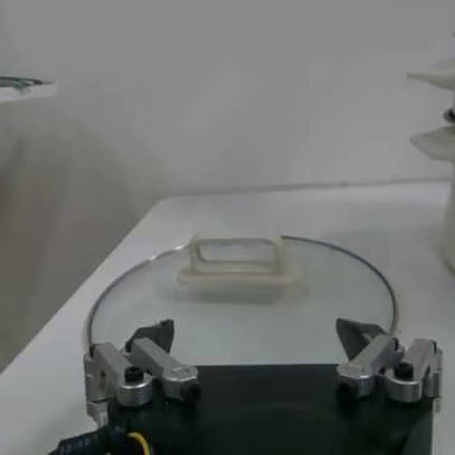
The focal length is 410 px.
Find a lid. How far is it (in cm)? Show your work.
Location: (257, 314)
Opposite edges: (96, 303), (394, 299)
Size in the image = sqrt((394 - 96)**2 + (303 - 299)**2) = 298 px
Real size ~ 28.8 cm
Depth = focal length * real size / size in the image = 410 * 28.8 / 298 = 39.6 cm
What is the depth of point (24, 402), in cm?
29.2
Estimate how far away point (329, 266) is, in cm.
43.3
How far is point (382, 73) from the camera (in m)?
0.633
